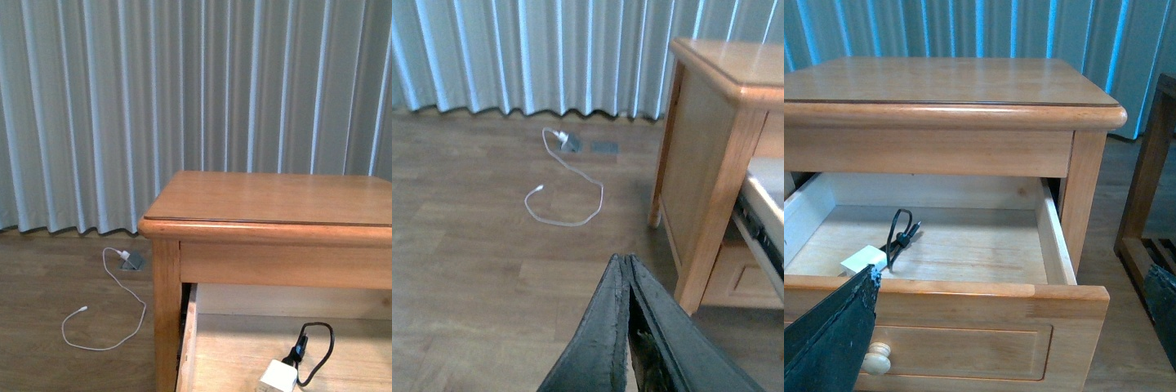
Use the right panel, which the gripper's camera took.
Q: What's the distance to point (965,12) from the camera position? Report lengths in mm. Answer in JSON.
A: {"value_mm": 1330}
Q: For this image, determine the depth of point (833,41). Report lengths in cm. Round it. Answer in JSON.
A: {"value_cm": 138}
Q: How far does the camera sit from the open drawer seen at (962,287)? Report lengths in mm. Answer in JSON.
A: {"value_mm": 248}
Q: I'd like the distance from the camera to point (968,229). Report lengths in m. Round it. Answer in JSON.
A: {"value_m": 0.49}
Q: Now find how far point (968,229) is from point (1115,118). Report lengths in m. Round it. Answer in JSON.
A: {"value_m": 0.25}
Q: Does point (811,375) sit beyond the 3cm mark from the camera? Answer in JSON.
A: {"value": true}
